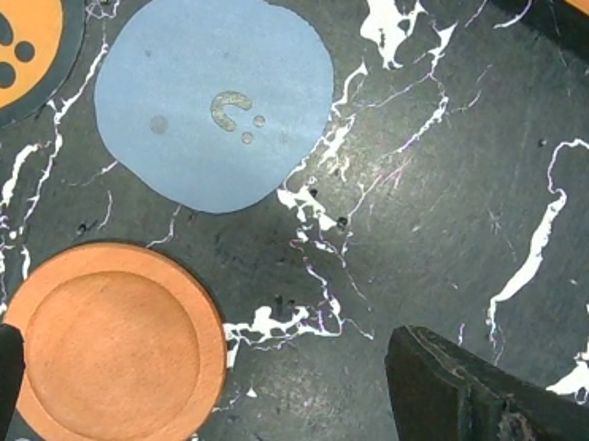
**Question:** What's the distance from my viewpoint to the point at (156, 61)? No need to be exact.
**Answer:** 24cm, roughly.

**Question:** Give the depth of the orange-brown coaster at pixel (115, 349) relative to the camera. No need to be exact.
**Answer:** Estimated at 24cm.

**Question:** Distance of the point at (573, 127) from the lens? No need to be exact.
**Answer:** It's 25cm away.

**Question:** distance from camera to the grey-blue coaster at pixel (215, 99)? No need to be exact.
**Answer:** Somewhere near 24cm.

**Question:** How far into the scene is the point at (445, 8), counting from the camera? No need to be exact.
**Answer:** The camera is 24cm from the point at (445, 8).

**Question:** Distance of the point at (262, 170) from the lens? No need to be exact.
**Answer:** The point at (262, 170) sits about 24cm away.

**Question:** I'd like the distance from the camera to the point at (308, 99). No need to be exact.
**Answer:** Its depth is about 24cm.

